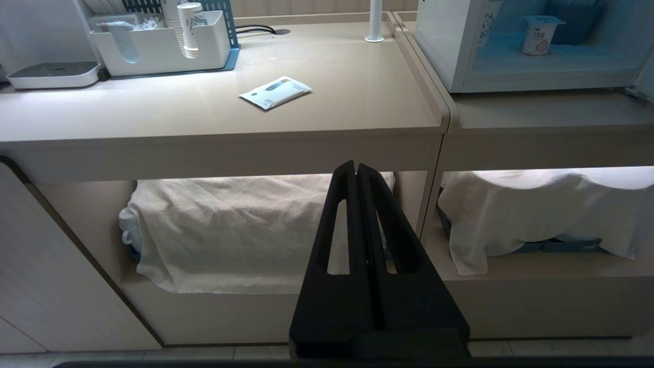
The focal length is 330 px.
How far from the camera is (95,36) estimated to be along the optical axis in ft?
2.44

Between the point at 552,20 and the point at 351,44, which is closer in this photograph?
the point at 552,20

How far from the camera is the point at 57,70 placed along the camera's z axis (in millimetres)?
793

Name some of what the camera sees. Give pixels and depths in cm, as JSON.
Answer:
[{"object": "cup", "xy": [537, 35], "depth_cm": 64.2}]

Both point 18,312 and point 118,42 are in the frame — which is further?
point 18,312

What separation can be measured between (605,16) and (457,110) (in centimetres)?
41.0

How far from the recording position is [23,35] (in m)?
0.78

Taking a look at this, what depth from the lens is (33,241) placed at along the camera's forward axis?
2.606ft

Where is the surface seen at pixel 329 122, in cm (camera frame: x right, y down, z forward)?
(0.7, -12.0, 60.5)

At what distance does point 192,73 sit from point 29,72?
14.74 inches

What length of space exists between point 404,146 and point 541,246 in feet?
2.11

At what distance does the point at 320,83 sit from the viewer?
73.6cm

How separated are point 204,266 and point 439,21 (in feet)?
2.79

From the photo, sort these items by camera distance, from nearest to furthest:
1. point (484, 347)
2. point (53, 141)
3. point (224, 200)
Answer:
1. point (53, 141)
2. point (224, 200)
3. point (484, 347)

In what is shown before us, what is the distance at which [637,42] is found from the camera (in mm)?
613

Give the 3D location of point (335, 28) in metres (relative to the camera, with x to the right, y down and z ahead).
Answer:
(0.031, -0.501, 1.043)

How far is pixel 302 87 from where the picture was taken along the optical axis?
2.302ft

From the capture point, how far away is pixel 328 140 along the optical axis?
1.959ft
